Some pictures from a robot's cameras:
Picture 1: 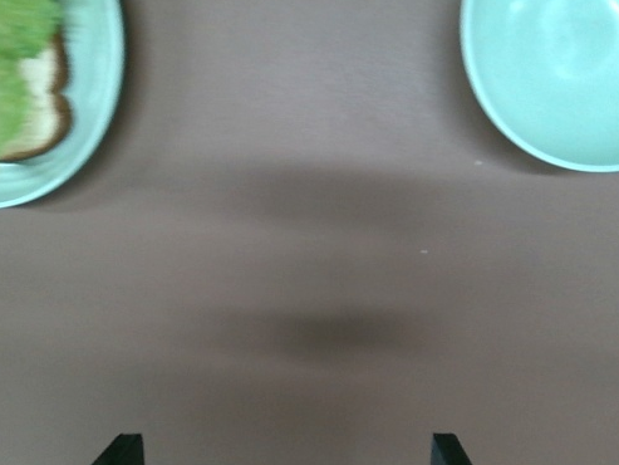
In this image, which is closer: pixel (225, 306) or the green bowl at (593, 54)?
green bowl at (593, 54)
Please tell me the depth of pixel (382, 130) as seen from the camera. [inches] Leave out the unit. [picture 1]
11.3
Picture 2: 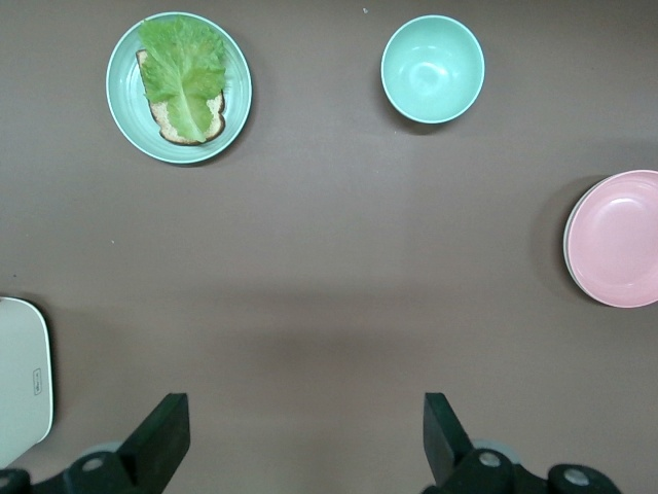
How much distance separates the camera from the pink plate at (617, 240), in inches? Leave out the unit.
22.8
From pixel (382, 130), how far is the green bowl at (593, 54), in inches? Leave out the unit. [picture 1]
4.6
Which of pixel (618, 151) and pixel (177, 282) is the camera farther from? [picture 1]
pixel (177, 282)
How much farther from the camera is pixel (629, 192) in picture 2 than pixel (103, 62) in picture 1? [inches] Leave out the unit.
11.2
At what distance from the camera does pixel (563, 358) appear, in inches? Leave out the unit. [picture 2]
24.1
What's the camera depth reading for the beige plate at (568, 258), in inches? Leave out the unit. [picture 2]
22.5
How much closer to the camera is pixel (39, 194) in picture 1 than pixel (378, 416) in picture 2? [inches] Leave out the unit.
12.9
